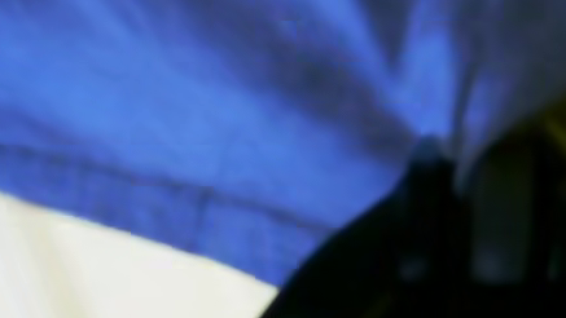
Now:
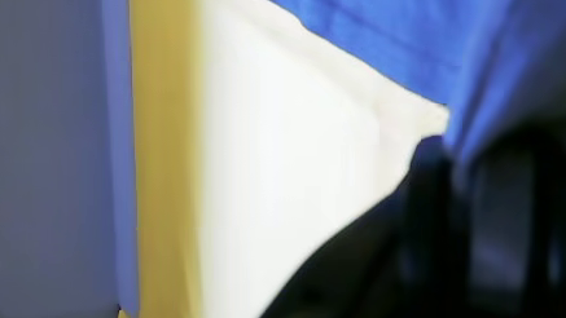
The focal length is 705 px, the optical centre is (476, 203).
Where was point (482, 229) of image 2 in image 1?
on the gripper
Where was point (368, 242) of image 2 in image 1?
on the gripper
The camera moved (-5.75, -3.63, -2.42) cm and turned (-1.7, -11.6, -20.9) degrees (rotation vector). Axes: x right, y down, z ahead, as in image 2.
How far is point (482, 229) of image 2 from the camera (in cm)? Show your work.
In image 1: it moves with the camera, so can't triangulate
Depth by eye ≈ 9.2 cm
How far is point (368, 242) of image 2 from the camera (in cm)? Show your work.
In image 1: it moves with the camera, so can't triangulate
Depth by eye ≈ 9.2 cm
